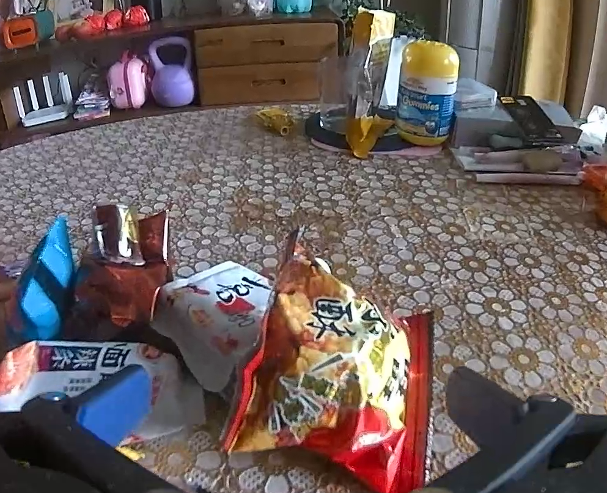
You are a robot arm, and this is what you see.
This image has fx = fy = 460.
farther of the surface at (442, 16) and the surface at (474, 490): The surface at (442, 16)
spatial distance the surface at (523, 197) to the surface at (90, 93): 165.5 centimetres
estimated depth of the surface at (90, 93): 156.4 centimetres
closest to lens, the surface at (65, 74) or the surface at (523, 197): The surface at (523, 197)
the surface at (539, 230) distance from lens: 34.7 centimetres
